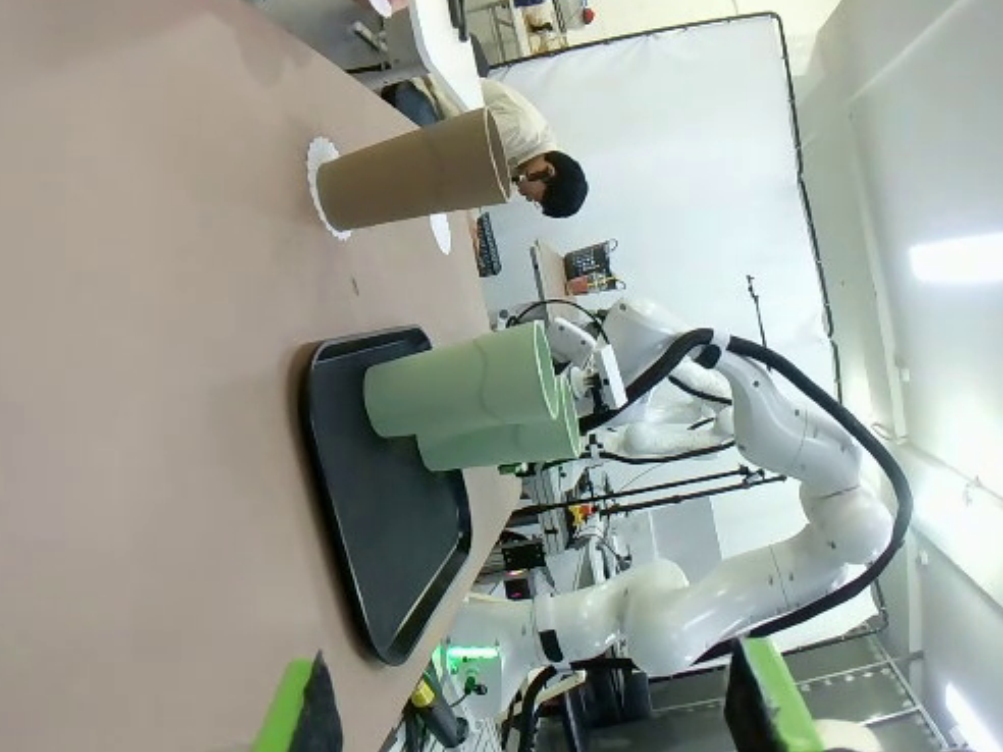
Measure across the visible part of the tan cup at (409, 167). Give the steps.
Actual span ≈ 6.9 cm
Edges: (401, 136), (421, 214)
Apparent span = sqrt((421 - 401)^2 + (214 - 136)^2) = 81 px
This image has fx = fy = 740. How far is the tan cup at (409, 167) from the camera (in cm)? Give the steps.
Depth = focal length * actual span / apparent span = 740 * 6.9 / 81 = 63.0 cm
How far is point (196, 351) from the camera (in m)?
0.39
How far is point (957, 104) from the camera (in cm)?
268.7
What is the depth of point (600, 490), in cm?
287.7
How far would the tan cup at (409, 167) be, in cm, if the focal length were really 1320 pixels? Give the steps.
Depth = focal length * actual span / apparent span = 1320 * 6.9 / 81 = 112.4 cm
